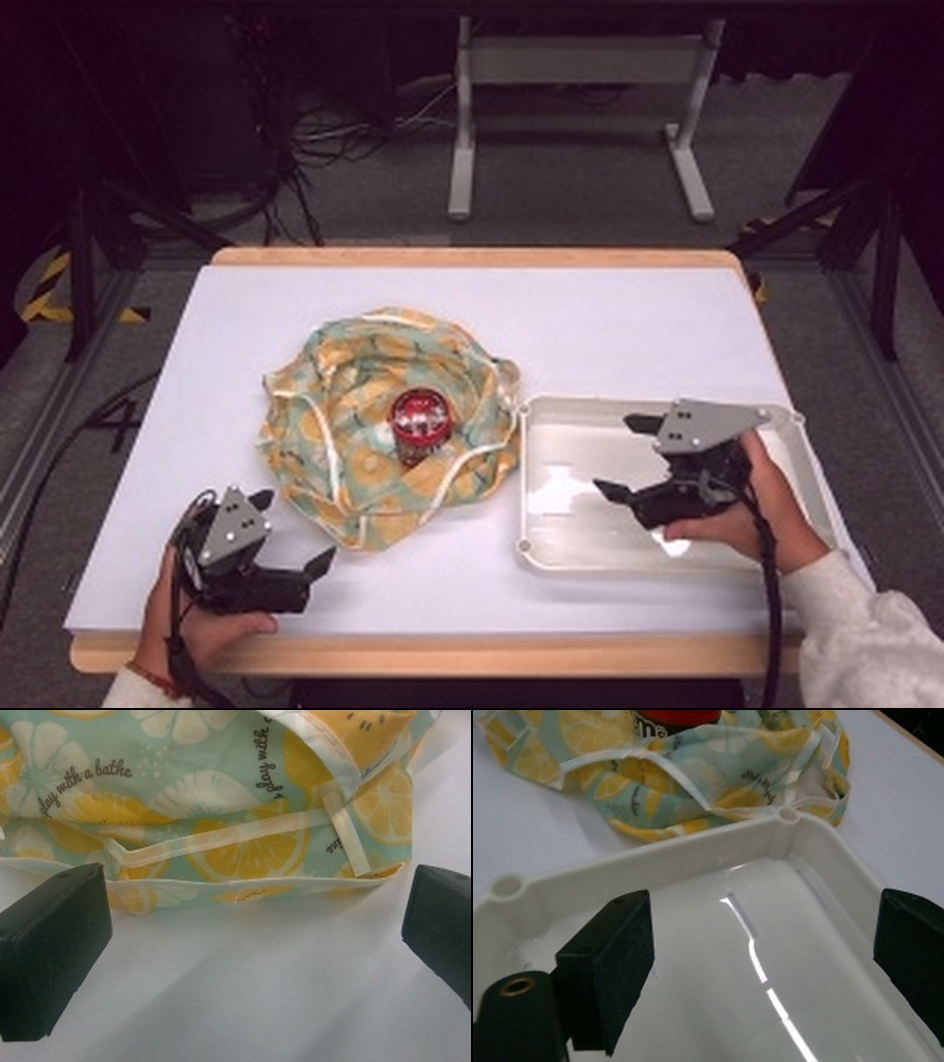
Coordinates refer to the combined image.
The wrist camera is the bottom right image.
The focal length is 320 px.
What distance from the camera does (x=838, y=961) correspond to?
0.19 meters

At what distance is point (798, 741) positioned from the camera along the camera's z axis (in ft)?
0.69

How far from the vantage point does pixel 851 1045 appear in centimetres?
16.5

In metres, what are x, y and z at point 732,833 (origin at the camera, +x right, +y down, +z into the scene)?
(0.015, -0.032, 0.196)

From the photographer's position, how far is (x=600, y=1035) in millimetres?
69

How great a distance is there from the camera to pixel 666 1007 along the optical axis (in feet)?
0.55

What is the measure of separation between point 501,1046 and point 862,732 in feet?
1.44

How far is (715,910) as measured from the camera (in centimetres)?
20.4

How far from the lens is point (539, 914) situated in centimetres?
17.4

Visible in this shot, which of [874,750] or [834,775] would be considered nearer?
[834,775]

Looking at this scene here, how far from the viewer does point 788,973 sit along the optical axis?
185 mm

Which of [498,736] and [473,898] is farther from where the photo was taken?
[498,736]

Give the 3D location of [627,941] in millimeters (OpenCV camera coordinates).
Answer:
(-20, 13, 80)

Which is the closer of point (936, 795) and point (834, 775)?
point (834, 775)

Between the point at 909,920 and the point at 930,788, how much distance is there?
0.32 m

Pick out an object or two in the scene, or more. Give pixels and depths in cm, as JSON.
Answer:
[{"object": "bare tray floor", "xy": [734, 952], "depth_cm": 18.9}]

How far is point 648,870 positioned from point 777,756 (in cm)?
11.2
